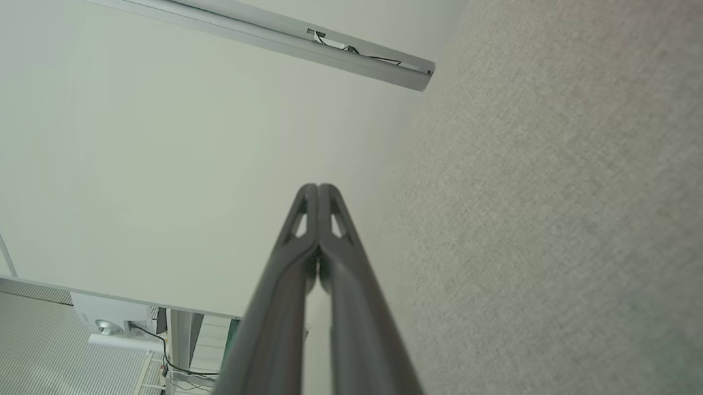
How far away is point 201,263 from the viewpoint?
3.354 feet

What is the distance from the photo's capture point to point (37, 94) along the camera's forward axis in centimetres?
63.0

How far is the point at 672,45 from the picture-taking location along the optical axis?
0.453 ft

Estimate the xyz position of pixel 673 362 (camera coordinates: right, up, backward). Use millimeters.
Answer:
(114, -59, -125)

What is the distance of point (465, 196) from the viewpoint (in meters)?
0.251

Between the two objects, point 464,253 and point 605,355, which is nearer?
point 605,355

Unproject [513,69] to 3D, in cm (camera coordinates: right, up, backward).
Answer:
(11.0, 8.8, -22.9)

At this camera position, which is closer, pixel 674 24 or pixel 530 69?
pixel 674 24

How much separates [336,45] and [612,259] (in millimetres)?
585

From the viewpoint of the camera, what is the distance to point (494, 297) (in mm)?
207

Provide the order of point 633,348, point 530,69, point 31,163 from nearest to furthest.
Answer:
point 633,348 → point 530,69 → point 31,163

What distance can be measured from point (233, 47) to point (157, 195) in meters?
0.463

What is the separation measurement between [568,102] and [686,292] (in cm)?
10.2

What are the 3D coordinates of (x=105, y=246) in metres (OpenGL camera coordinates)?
(-0.745, -0.149, -0.949)

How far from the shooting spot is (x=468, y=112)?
0.273 m

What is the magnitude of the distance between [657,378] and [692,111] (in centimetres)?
10.1

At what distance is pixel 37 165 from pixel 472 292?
3.339 feet

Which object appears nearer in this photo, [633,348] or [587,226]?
[633,348]

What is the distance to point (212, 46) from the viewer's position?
0.594 metres

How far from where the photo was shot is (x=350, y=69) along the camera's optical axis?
648mm

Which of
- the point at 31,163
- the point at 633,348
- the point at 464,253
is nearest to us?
the point at 633,348

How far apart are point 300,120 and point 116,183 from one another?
0.516 meters

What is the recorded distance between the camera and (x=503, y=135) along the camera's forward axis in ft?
0.740
